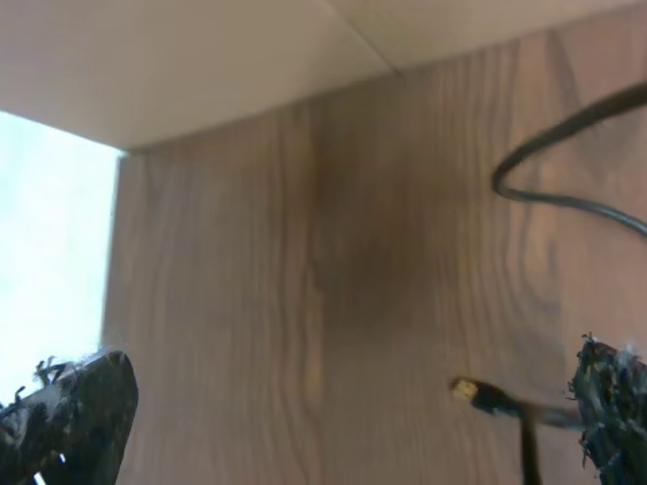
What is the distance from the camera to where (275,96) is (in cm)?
42.2

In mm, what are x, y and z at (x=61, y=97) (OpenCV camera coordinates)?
(-268, -149, 458)

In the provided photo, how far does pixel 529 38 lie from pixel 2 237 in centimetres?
55.4

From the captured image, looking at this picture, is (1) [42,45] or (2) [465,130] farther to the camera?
(1) [42,45]

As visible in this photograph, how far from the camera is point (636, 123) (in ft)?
0.82

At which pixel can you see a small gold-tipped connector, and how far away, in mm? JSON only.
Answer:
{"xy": [465, 391], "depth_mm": 293}

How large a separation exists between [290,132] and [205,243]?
154 mm

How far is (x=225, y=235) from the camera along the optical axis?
46.3 centimetres

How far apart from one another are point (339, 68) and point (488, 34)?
0.12 m

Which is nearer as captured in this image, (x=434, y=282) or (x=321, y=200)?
(x=434, y=282)

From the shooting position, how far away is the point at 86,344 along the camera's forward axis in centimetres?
55.6

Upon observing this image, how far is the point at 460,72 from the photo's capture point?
325 mm

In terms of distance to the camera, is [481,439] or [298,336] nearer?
[481,439]

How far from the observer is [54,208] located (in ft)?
1.78

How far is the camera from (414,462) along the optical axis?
308 mm

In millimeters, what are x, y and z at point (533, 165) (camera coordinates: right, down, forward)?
(140, -52, 284)

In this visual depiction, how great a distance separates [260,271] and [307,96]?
17.3 cm

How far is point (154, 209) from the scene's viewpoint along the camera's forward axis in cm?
54.8
